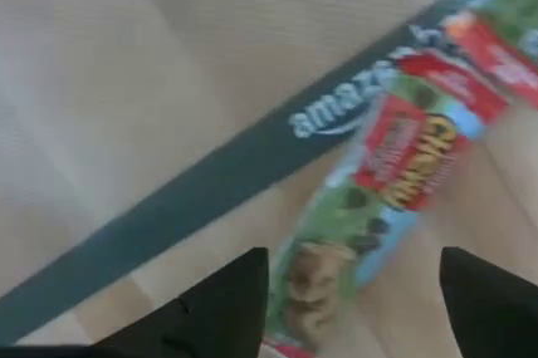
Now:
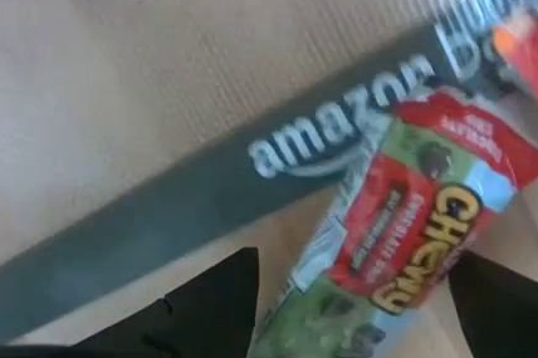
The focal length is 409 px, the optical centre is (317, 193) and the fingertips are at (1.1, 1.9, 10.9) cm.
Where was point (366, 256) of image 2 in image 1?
[379, 162]
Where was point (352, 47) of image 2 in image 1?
[356, 44]
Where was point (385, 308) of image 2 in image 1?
[391, 204]
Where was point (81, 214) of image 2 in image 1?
[169, 177]
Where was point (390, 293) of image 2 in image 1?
[395, 193]
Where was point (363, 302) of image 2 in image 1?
[375, 199]
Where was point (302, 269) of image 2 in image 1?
[332, 179]
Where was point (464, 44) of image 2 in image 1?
[432, 34]
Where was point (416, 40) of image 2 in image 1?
[397, 36]
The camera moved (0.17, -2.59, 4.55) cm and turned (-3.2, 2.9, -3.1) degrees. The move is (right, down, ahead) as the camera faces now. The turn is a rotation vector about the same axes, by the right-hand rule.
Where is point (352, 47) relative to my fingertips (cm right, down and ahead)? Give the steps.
Same point in image 1: (356, 44)
Lens distortion: small
With the camera's turn undone = (356, 44) rotated by (3.2, -2.9, 3.1) degrees = (345, 20)
Parallax in y = 20 - 47 = -27 px
Pixels from centre = 20 - 193 = -173 px
Depth = (focal length × move down - pixels from centre × move ahead) / parallax = (409 × (-2.59) - (-173) × 4.55) / (-27) = (-1059.31 - (-787.15)) / (-27) = -272.16 / (-27) = 10.1 cm
Right of the camera = (x - centre x) × depth / focal length = (352 - 317) × 10.1 / 409 = 0.9 cm
Down from the camera = (y - centre y) × depth / focal length = (47 - 193) × 10.1 / 409 = -3.6 cm
From the fingertips = (right, down, depth) - fingertips = (0.9, -3.6, 10.1) - (1.1, 1.9, 10.9) = (-0.2, -5.5, -0.8) cm
Between the fingers? no
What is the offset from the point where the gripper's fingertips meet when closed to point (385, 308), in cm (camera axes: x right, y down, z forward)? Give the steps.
Same point in image 1: (391, 204)
Lens distortion: small
With the camera's turn undone = (391, 204) rotated by (3.2, -2.9, 3.1) degrees = (370, 185)
Parallax in y = 185 - 308 = -123 px
Pixels from centre = 185 - 193 = -8 px
Depth = (focal length × move down - pixels from centre × move ahead) / parallax = (409 × (-2.59) - (-8) × 4.55) / (-123) = (-1059.31 - (-36.4)) / (-123) = -1022.91 / (-123) = 8.3 cm
Right of the camera = (x - centre x) × depth / focal length = (385 - 317) × 8.3 / 409 = 1.4 cm
Down from the camera = (y - centre y) × depth / focal length = (308 - 193) × 8.3 / 409 = 2.3 cm
From the fingertips = (right, down, depth) - fingertips = (1.4, 2.3, 8.3) - (1.1, 1.9, 10.9) = (0.3, 0.4, -2.6) cm
Between the fingers? maybe
